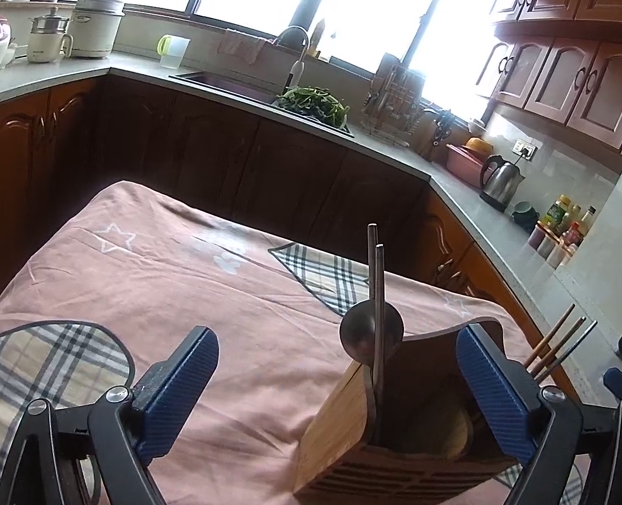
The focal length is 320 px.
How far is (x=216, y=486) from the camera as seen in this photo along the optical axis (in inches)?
7.77

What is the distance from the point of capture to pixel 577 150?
3.392 ft

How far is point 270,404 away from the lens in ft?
0.929

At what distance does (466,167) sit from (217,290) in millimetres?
1539

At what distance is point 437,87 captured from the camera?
1715mm

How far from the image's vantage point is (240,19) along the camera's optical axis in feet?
4.975

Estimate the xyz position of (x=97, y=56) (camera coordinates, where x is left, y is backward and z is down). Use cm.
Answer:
(98.8, -102.4, -86.0)

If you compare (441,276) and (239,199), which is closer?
(441,276)

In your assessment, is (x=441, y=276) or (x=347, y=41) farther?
(x=347, y=41)

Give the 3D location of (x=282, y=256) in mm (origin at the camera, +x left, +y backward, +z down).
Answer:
(44, -494, 7)

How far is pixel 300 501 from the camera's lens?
21.0 cm

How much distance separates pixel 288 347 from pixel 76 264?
0.270m

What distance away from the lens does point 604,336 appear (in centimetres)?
59.3

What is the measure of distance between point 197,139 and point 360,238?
2.643 feet

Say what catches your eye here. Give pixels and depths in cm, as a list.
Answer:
- metal spoon (372, 330): 16.6 cm
- pink tablecloth (151, 273): 35.5 cm
- grey counter (224, 94): 108.8 cm
- wooden utensil holder (389, 456): 16.1 cm

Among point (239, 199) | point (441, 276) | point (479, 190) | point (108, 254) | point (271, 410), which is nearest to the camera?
point (271, 410)

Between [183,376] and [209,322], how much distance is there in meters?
0.260

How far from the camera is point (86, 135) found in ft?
3.431
